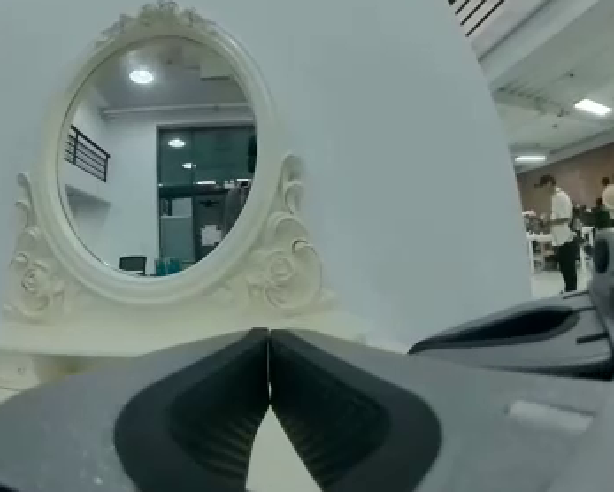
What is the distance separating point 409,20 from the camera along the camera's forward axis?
0.684 metres

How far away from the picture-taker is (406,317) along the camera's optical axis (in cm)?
61.9

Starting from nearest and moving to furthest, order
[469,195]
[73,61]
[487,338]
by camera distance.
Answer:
[487,338] < [73,61] < [469,195]

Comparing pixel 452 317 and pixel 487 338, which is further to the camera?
pixel 452 317

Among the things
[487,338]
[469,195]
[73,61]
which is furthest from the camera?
[469,195]

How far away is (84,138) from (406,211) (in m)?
0.779

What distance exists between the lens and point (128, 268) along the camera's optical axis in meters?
0.472

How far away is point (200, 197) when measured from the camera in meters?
0.522

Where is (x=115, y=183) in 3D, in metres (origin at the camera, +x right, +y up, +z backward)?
(-0.409, 0.126, -0.477)

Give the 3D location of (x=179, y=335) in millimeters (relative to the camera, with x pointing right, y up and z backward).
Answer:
(-212, -159, -424)

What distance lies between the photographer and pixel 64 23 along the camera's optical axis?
40.2 centimetres

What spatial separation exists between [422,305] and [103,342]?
65.5 cm

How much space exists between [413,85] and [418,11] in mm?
367

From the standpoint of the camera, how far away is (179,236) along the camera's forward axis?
50.8 cm

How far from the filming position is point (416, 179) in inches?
25.37

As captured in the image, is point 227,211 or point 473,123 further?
point 473,123

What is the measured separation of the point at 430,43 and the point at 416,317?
831mm

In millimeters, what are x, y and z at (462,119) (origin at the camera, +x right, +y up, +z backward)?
(479, 361, -706)

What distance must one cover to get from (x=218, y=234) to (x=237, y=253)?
68 mm

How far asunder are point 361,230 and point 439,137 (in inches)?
14.40

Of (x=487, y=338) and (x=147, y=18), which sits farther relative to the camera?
(x=147, y=18)

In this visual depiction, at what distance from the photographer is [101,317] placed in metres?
0.421

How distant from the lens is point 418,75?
67.1 centimetres
